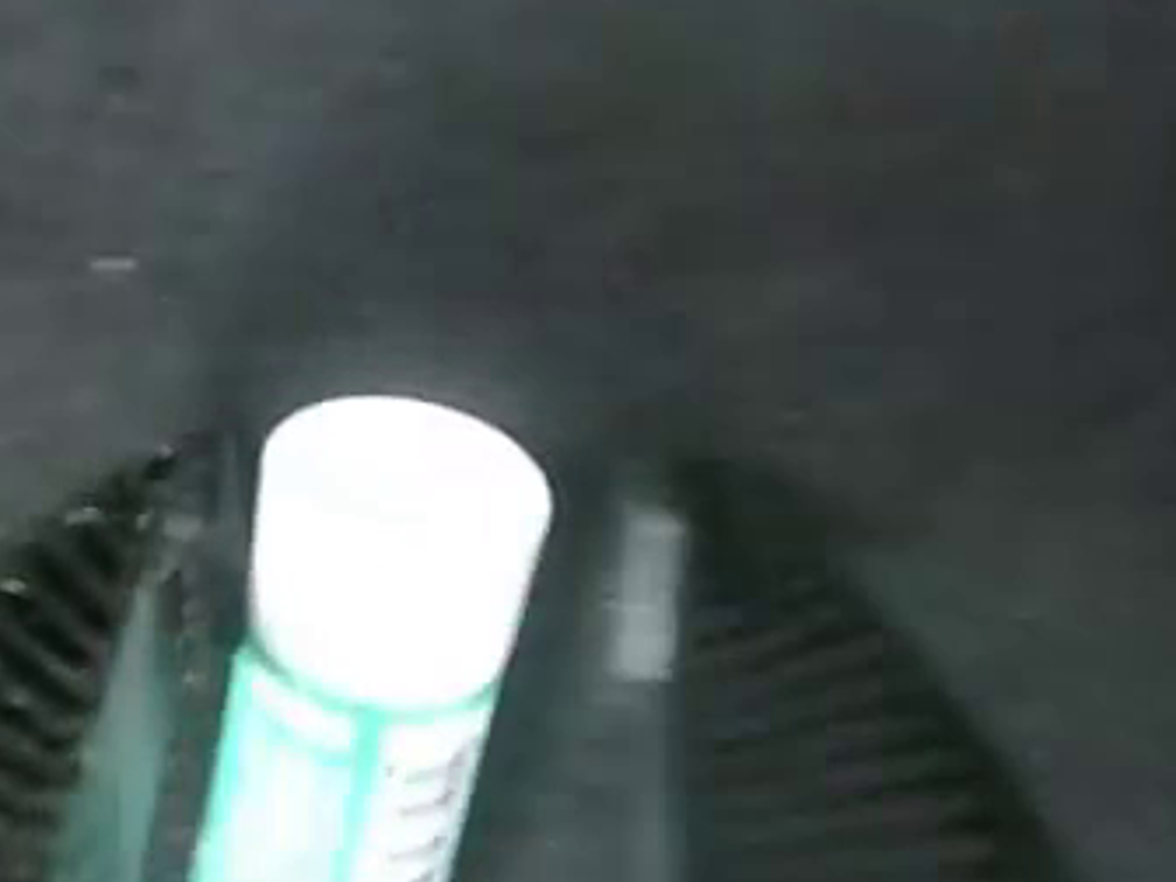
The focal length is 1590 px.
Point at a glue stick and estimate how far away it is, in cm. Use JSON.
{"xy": [397, 509], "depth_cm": 12.0}
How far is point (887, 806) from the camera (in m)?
0.092
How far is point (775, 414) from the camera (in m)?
0.120
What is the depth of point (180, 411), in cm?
12.7
